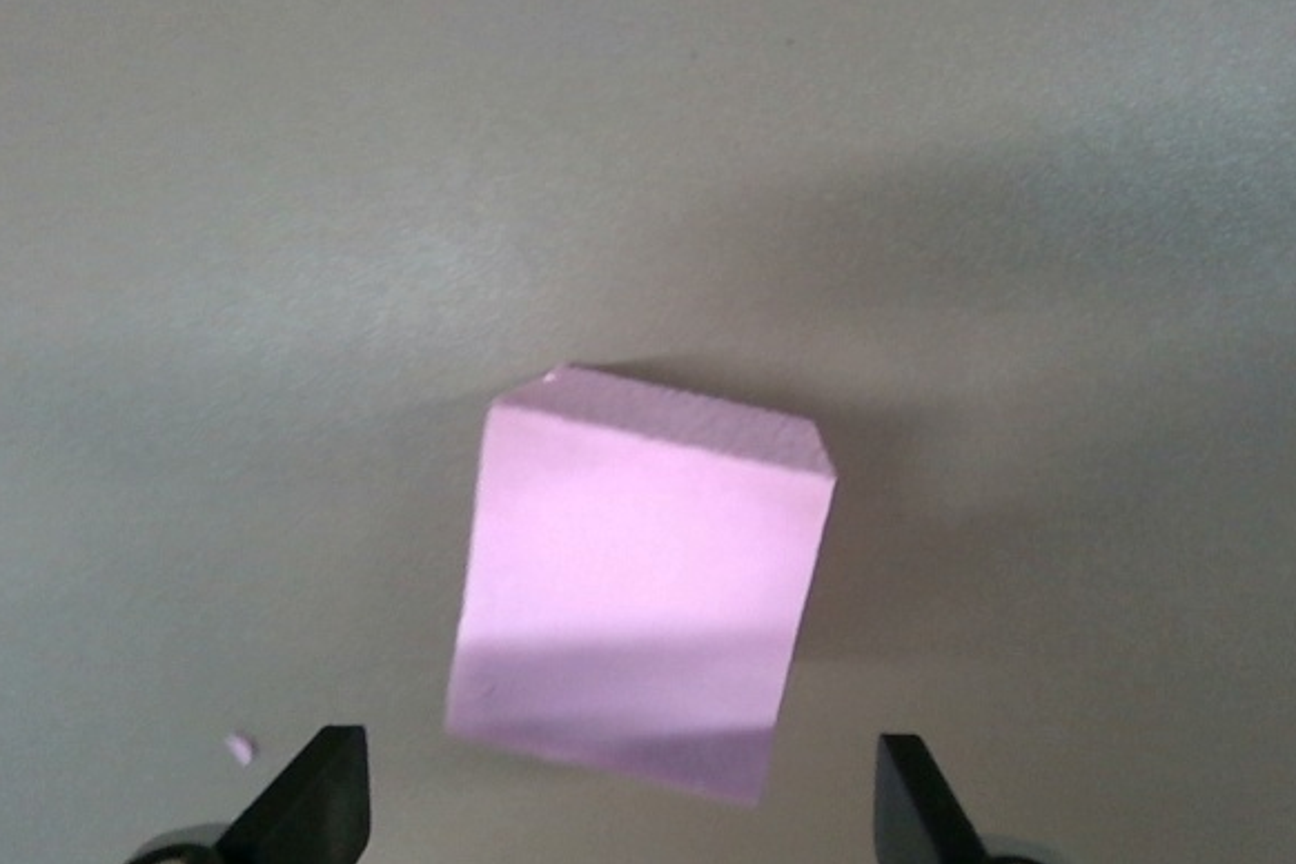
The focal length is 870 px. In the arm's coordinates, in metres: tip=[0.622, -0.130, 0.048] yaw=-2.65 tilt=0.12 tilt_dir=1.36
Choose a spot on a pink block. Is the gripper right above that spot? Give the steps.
Pink block: at (649, 524)
Where the gripper would land: (651, 664)
Offset right in the image ~ 0.008 m
Offset up in the image ~ 0.053 m
Image right, in the arm's axes = (cos(yaw), sin(yaw)) = (cos(-2.65), sin(-2.65)) = (-0.882, -0.472)
Image up, in the arm's axes = (-sin(yaw), cos(yaw)) = (0.472, -0.882)
Move = offset right * image right + offset up * image up = 0.008 * (-0.882, -0.472) + 0.053 * (0.472, -0.882) = (0.018, -0.051) m
Target = tip + move = (0.622, -0.130) + (0.018, -0.051) = (0.640, -0.181) m
Distance to move = sqrt(0.018**2 + (-0.051)**2) = 0.054 m
Lined up (within 0.02 m)? 0.054 >= 0.02, so no
